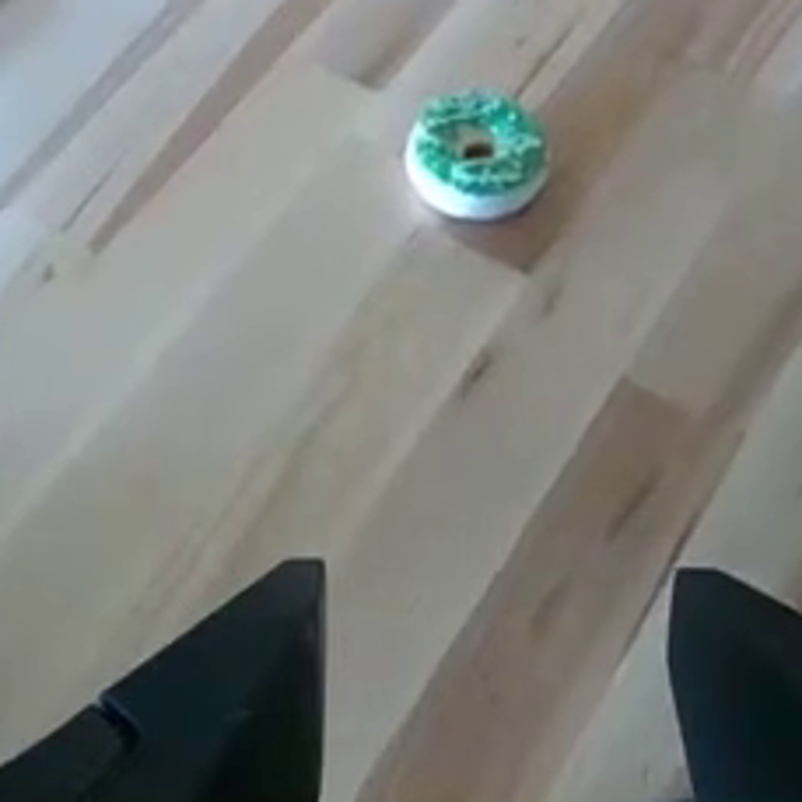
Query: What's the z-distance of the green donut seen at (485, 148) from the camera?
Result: 39.9 centimeters.
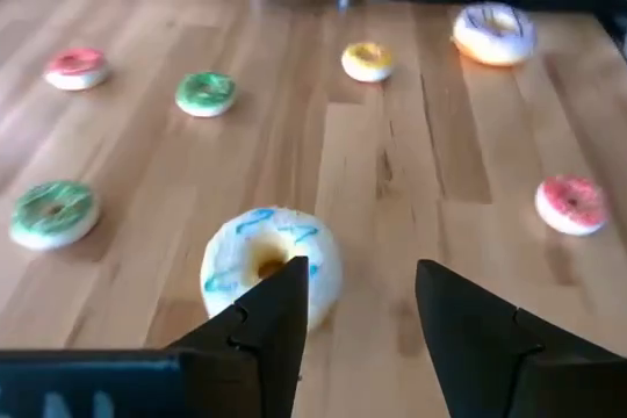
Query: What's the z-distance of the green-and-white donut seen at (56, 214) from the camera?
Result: 24.3 centimeters.
